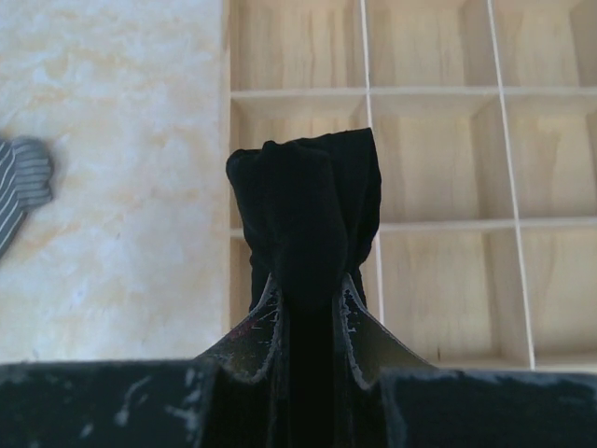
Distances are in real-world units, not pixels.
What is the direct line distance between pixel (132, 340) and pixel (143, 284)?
45 millimeters

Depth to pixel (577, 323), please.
314 millimeters

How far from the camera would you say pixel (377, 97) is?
322 millimeters

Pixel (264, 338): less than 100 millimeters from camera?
Yes

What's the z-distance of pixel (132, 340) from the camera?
332 millimeters

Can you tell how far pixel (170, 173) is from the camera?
355 millimeters

